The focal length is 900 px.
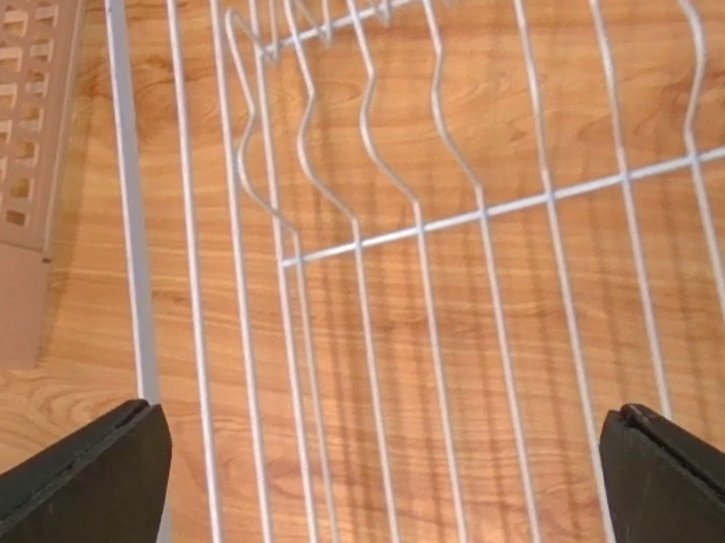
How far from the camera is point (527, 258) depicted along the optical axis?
0.399m

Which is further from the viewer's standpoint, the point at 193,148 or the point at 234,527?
the point at 193,148

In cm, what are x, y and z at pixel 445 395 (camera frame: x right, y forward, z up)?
(3.8, 40.1, -5.6)

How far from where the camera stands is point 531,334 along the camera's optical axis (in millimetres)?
392

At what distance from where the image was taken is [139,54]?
0.522 m

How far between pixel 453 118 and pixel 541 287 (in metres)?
0.093

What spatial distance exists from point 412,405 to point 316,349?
5.8 cm

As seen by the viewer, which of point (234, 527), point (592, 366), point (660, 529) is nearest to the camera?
point (660, 529)

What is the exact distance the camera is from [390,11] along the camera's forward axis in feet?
1.466

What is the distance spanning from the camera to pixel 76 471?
111 mm

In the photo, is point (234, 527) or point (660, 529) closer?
point (660, 529)

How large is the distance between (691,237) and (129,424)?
0.965 ft

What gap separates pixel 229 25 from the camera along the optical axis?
1.544ft

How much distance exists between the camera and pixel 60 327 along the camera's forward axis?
20.33 inches

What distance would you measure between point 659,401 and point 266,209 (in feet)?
0.678

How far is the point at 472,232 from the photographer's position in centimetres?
41.3

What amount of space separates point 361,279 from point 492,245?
6.5cm

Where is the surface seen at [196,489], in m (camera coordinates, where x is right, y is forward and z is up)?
(-0.085, 0.458, -0.113)

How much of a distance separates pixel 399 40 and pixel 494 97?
0.200ft

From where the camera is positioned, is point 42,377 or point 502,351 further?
point 42,377

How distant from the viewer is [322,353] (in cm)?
43.8

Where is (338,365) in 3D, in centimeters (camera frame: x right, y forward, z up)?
(-1.1, 43.2, -4.6)

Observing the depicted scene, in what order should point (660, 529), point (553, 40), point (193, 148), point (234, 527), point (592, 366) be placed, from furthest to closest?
point (193, 148) > point (234, 527) > point (553, 40) > point (592, 366) > point (660, 529)
